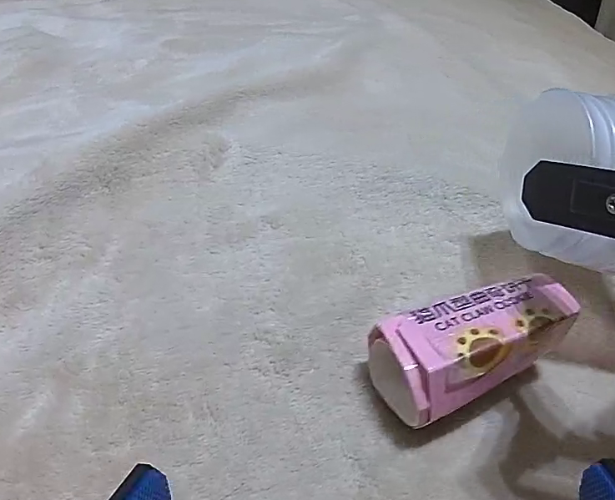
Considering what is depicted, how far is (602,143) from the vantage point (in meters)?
0.14

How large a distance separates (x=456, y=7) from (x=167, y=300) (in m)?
0.62

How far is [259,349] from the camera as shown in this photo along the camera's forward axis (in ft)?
0.50

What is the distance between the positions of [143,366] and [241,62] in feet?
0.74

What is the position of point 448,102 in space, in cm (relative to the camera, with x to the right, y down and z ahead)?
(8.8, -9.7, 31.7)

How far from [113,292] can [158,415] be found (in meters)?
0.05

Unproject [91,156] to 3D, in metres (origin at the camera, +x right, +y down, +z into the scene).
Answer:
(-0.093, -0.042, 0.207)

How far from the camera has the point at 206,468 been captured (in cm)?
12.1

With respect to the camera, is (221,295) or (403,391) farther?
(221,295)

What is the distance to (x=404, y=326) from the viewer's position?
0.466ft

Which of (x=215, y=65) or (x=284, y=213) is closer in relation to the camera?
(x=284, y=213)

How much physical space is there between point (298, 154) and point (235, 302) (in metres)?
0.09

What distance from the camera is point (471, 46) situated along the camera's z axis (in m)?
0.46

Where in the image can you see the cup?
(575, 155)

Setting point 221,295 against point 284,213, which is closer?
point 221,295

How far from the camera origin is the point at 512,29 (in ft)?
1.94

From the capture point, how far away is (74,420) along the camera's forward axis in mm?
124

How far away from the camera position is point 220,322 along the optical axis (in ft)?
0.52

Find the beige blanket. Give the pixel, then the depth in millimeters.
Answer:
(40,270), 160 millimeters

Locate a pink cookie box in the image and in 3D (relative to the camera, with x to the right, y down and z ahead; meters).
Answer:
[476,345], at (0.047, 0.026, 0.136)
